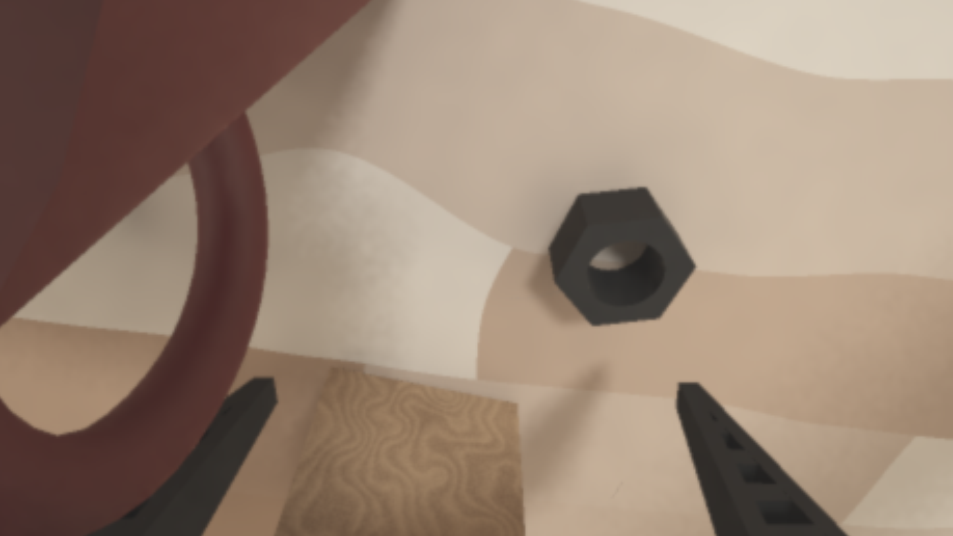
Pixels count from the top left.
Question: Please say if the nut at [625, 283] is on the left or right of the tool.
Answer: Right

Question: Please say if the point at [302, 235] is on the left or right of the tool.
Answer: Left

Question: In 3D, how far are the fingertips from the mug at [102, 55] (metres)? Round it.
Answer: 0.10 metres

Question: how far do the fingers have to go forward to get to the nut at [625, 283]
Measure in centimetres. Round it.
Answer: 2 centimetres

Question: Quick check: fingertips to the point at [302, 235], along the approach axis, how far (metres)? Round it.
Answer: 0.02 metres

